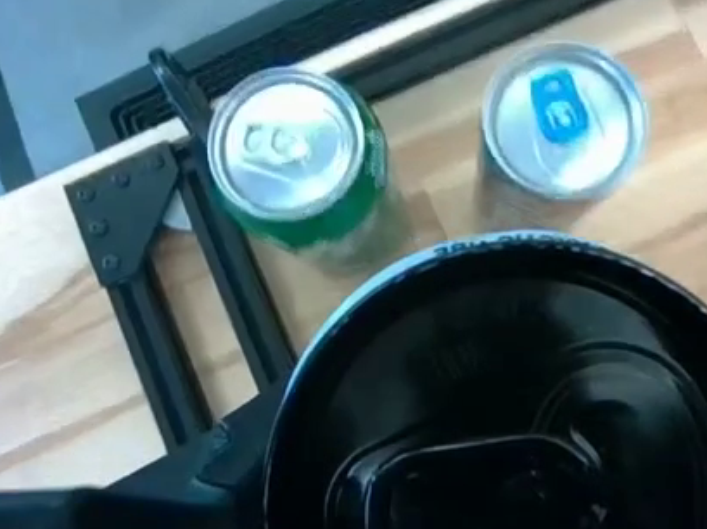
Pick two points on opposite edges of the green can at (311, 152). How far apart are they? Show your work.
Real span ≈ 5.9 cm
Opposite edges: (273, 240), (341, 87)
Span in pixels = √((341 − 273)² + (240 − 87)²) = 167 px
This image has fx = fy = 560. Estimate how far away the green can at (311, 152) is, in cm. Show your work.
Depth = focal length × real span ÷ span in pixels = 560 × 5.9 ÷ 167 = 19.8 cm
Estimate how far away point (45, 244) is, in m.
0.316
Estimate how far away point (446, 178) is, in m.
0.312
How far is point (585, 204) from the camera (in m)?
0.188
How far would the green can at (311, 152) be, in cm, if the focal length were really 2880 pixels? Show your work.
Depth = focal length × real span ÷ span in pixels = 2880 × 5.9 ÷ 167 = 101.7 cm
